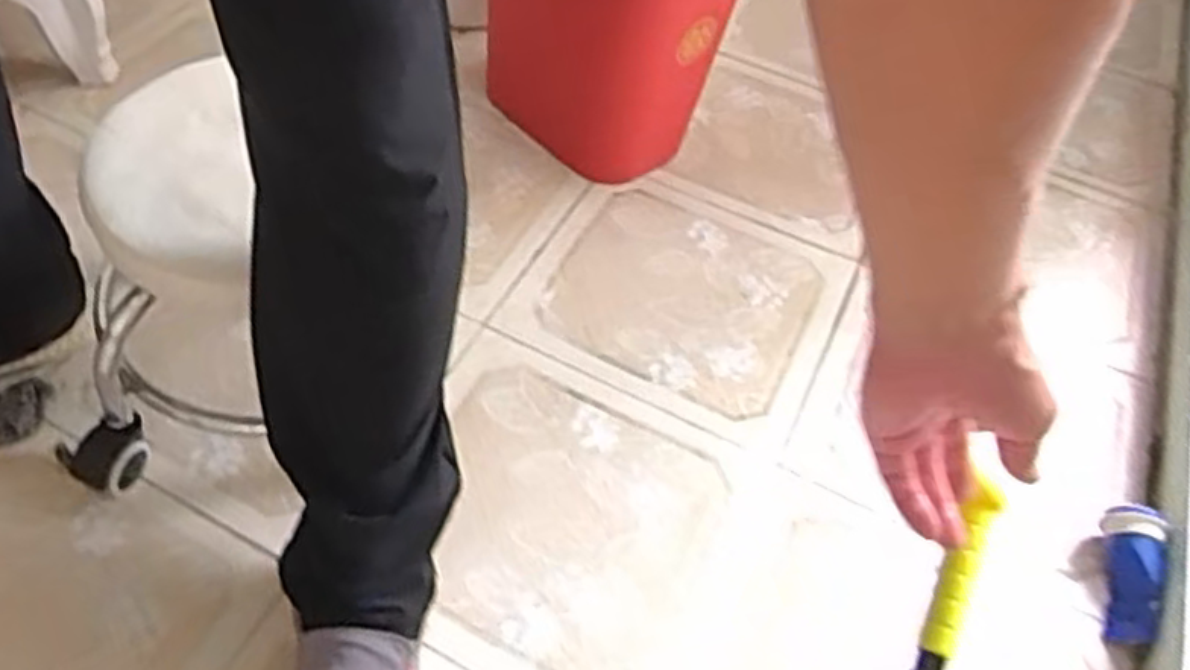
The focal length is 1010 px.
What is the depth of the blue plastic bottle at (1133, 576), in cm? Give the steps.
Edge pixels: (1133, 504), (1133, 647)
Actual size ≈ 11.8 cm
Size in the image = 647 − 504 = 143 px
Distance from the camera = focal length × actual size / size in the image = 1010 × 11.8 / 143 = 83.3 cm
